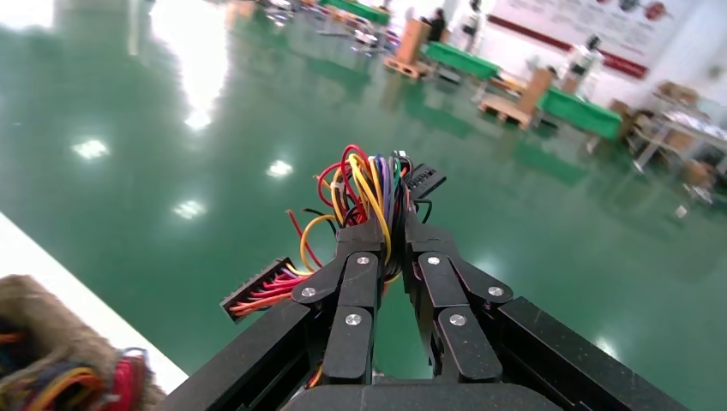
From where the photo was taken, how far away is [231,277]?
1722 mm

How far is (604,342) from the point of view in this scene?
2215 millimetres

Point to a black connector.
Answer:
(256, 291)
